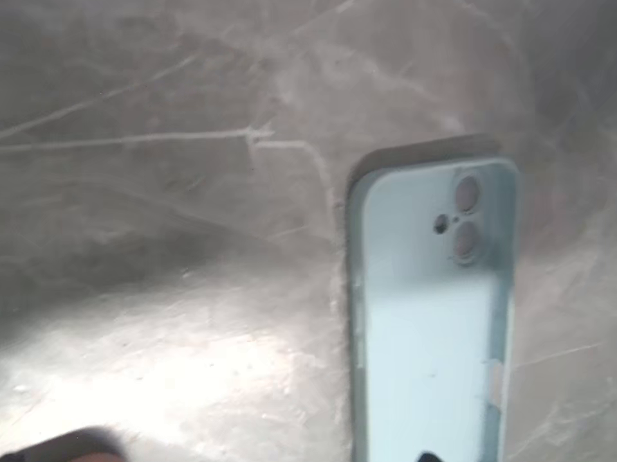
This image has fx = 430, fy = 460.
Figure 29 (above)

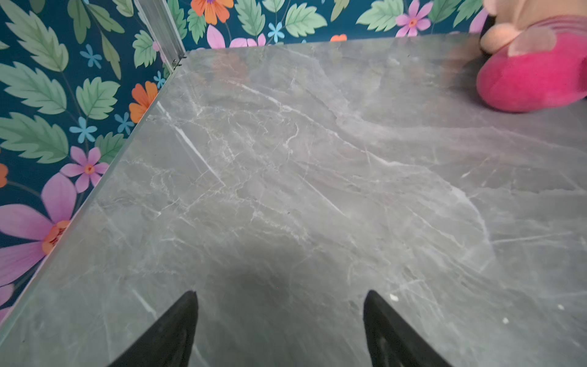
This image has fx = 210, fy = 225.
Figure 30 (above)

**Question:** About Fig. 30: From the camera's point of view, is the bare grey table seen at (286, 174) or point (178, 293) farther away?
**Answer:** the bare grey table seen at (286, 174)

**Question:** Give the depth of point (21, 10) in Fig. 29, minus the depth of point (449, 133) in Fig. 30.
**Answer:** -134 millimetres

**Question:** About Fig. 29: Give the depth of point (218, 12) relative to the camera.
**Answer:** ~129 millimetres

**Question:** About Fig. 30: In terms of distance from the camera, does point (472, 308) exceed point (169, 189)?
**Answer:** no

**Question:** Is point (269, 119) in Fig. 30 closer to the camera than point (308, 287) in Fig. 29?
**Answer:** no

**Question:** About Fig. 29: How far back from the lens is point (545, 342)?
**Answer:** ~242 millimetres

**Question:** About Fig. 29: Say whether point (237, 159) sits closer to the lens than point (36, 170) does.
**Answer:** no

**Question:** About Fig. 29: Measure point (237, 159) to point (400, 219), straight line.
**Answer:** ~72 millimetres

